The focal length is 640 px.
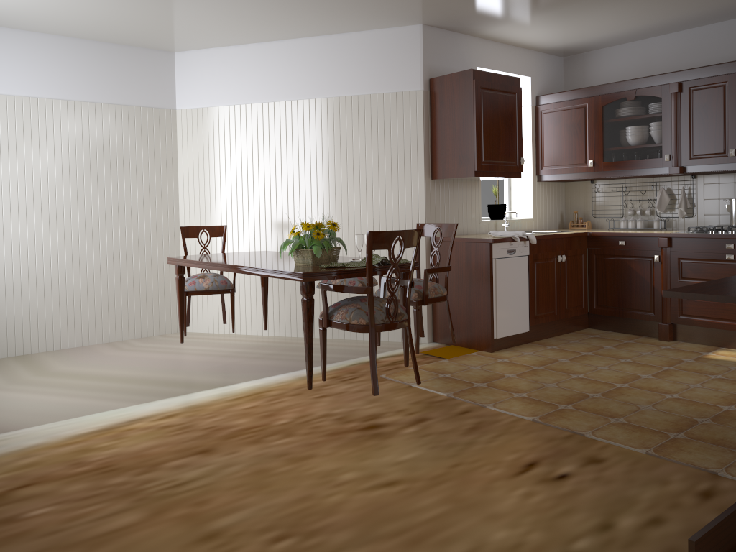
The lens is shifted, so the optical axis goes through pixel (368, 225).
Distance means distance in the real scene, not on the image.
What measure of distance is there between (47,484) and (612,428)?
95.1 inches

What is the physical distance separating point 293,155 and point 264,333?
151 centimetres

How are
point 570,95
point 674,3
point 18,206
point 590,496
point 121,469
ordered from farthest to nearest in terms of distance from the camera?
point 570,95, point 18,206, point 674,3, point 121,469, point 590,496

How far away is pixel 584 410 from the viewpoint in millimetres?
3195

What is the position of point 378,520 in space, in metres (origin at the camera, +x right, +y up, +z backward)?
(0.03, -0.99, -2.13)

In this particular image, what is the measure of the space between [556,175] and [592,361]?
1979mm

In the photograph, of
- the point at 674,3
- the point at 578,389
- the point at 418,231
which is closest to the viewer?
the point at 418,231

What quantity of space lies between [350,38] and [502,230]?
6.75 feet

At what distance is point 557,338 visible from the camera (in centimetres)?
493

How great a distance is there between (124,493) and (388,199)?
3.05 meters

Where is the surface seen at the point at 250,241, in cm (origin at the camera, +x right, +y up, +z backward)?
(-99, -14, -536)

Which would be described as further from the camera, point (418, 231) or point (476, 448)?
point (418, 231)

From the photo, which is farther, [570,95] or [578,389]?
[570,95]

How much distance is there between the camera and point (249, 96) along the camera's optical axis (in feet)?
17.5

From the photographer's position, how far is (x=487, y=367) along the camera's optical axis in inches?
161

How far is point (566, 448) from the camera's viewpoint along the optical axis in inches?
107

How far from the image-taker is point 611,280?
16.8ft

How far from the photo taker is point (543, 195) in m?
5.86

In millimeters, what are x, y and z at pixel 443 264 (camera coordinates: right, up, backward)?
(571, -296, -4832)

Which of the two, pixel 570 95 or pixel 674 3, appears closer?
pixel 674 3

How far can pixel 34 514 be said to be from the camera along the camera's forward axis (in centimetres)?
222

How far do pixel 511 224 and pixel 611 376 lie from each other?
1.99 meters

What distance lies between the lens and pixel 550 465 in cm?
255
